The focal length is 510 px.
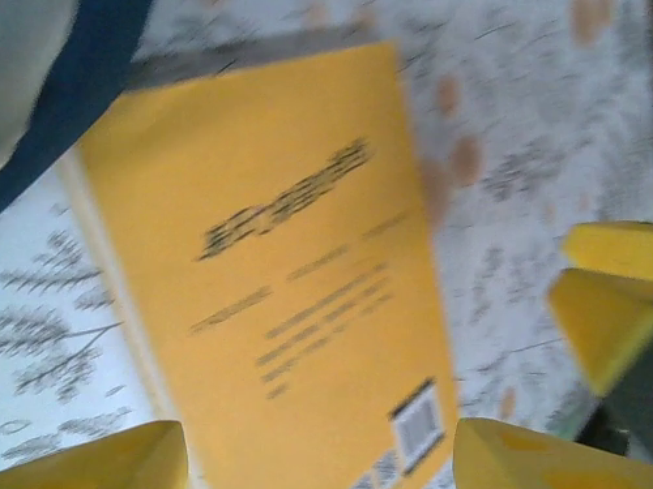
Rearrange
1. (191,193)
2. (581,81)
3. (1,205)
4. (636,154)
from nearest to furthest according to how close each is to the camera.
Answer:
(1,205), (191,193), (581,81), (636,154)

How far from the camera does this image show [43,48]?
5.47 inches

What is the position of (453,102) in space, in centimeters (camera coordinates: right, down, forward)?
(6.7, -7.5, 27.3)

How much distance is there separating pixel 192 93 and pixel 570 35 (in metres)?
0.307

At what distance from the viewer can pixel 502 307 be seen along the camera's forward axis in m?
0.321

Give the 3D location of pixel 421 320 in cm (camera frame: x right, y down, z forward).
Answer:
(4.5, 3.6, 24.2)

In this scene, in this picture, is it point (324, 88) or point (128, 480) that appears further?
point (324, 88)

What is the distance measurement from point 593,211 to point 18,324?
0.401m

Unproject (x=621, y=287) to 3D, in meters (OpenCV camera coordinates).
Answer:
(0.093, 0.014, 0.162)

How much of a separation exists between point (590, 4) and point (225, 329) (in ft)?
1.206

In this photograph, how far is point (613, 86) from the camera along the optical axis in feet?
1.359

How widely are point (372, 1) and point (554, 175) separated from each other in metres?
0.197

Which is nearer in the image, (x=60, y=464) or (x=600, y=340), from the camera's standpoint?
(x=60, y=464)

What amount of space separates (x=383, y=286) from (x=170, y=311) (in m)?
0.099

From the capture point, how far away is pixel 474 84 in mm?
285

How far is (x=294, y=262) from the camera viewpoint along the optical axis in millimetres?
187

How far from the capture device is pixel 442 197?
0.271 meters

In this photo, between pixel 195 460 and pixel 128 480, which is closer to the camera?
pixel 128 480

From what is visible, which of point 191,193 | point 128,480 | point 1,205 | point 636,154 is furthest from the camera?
point 636,154

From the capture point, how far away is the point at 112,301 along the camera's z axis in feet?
0.521

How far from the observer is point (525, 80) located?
1.054 feet

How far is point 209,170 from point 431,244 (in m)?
0.123

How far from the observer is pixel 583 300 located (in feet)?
0.552
